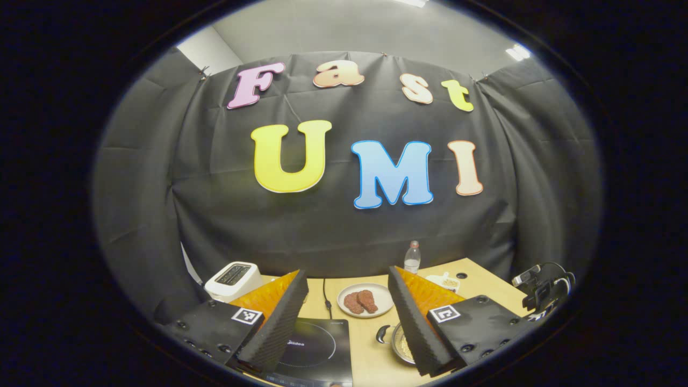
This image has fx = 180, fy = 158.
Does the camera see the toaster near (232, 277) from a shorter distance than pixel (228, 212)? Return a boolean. True
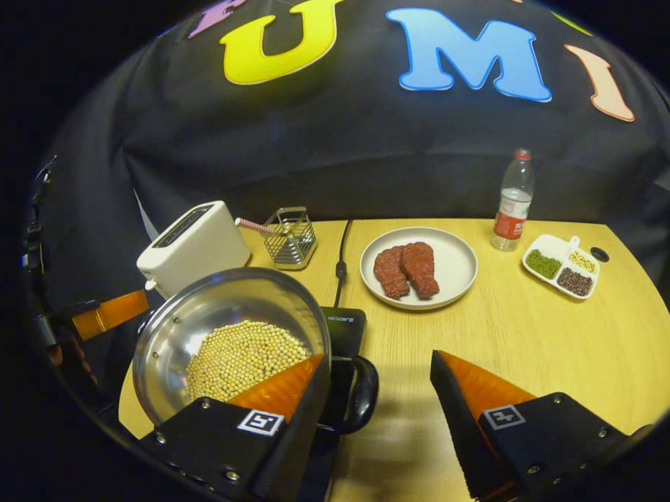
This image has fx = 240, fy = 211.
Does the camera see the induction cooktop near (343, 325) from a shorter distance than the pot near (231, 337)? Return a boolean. False
